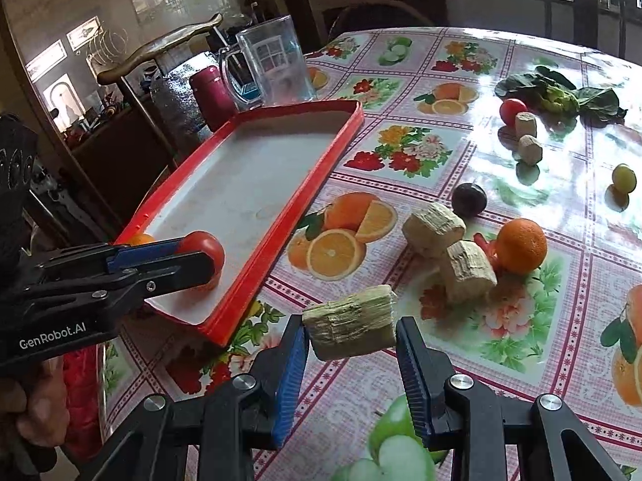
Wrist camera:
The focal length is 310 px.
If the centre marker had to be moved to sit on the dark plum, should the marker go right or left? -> right
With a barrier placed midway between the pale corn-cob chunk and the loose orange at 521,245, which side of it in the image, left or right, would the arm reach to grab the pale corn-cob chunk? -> left
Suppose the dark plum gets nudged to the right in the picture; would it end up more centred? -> no
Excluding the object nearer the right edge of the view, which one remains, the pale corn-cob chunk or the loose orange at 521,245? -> the pale corn-cob chunk
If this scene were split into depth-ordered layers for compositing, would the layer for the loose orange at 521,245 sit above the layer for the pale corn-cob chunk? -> no
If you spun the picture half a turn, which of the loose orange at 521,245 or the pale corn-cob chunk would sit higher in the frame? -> the pale corn-cob chunk
